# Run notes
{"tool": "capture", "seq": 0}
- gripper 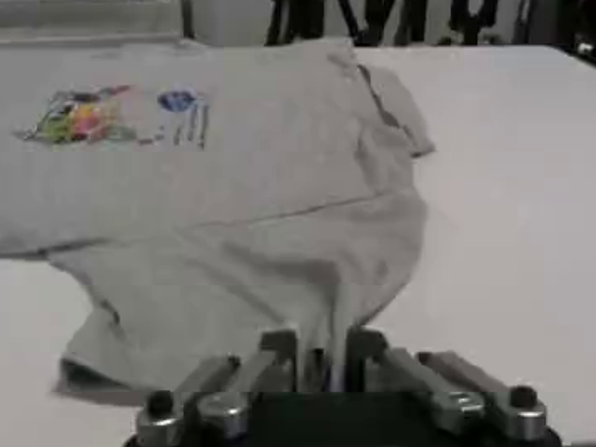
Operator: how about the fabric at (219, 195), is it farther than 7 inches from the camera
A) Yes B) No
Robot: A)
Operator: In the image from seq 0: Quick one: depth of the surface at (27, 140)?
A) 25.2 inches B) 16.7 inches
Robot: B)
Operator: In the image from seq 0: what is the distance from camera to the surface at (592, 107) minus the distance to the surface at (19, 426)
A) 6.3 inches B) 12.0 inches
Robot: B)
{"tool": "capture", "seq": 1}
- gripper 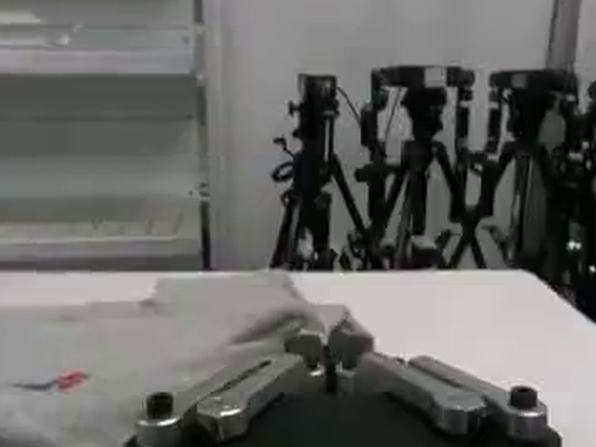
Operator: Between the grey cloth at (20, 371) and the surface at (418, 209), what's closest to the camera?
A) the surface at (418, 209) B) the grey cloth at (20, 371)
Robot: B)
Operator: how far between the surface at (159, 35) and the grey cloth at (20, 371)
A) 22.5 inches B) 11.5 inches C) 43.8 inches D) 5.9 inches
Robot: C)
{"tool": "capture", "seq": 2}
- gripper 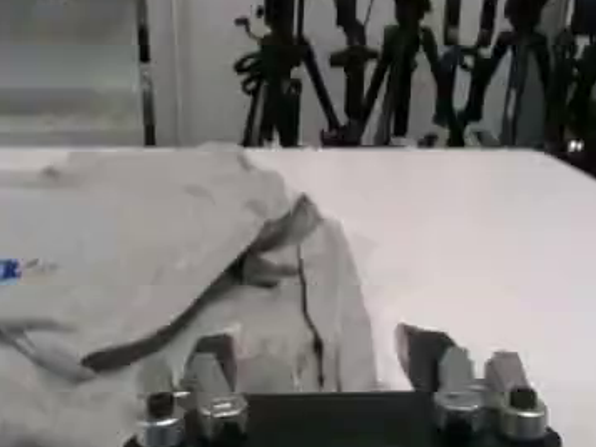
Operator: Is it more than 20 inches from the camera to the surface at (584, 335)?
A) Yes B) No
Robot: B)
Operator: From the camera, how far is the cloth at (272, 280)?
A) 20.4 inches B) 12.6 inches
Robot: B)
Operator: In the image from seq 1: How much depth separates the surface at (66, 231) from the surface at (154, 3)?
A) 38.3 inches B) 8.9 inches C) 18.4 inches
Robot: B)
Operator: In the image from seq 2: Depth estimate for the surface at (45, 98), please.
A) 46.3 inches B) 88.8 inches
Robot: A)
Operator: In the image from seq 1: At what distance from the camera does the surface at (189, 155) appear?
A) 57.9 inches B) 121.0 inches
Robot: A)
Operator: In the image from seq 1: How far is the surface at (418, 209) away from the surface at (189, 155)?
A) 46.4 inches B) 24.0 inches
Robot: B)
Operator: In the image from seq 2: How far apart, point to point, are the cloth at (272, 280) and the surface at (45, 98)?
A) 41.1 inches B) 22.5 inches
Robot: A)
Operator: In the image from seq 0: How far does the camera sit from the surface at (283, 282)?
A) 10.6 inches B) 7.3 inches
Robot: A)
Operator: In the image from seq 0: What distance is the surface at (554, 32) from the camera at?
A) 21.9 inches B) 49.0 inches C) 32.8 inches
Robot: B)
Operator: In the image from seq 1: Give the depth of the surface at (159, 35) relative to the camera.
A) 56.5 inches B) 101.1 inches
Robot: A)
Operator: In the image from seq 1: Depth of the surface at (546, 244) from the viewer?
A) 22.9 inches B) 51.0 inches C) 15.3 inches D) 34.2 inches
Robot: B)
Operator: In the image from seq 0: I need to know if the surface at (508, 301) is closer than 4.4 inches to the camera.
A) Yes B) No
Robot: B)
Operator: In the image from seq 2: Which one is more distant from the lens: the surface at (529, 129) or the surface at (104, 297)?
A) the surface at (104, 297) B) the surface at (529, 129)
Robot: B)
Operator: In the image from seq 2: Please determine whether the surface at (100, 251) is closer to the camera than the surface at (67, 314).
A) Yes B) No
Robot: B)
